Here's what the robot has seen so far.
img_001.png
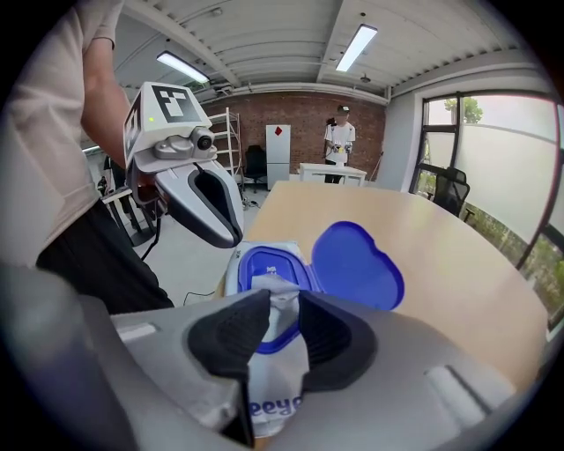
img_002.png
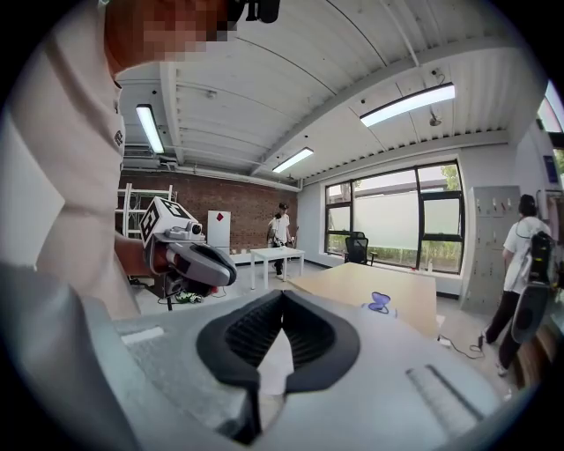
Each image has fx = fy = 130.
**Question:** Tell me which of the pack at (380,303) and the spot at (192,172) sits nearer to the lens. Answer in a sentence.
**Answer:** Between the pack at (380,303) and the spot at (192,172), the one closer to the camera is the pack at (380,303).

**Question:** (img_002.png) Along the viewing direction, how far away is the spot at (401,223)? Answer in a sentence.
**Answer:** The spot at (401,223) has a depth from the camera of 2.56 m.

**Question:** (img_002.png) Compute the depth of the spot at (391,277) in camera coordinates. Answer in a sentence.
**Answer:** The distance between the lens and the spot at (391,277) is 1.02 m.

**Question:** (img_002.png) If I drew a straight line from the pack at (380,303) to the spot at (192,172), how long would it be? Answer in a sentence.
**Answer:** The straight-line distance between the pack at (380,303) and the spot at (192,172) is 4.13 m.

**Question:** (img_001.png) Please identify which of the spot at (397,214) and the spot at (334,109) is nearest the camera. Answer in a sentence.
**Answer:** Between the spot at (334,109) and the spot at (397,214), the nearer to the camera turns out to be the spot at (397,214).

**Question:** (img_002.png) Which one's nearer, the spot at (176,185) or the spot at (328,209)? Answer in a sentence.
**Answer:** Looking at the spot at (176,185) and the spot at (328,209), the camera sits closer to the spot at (176,185).

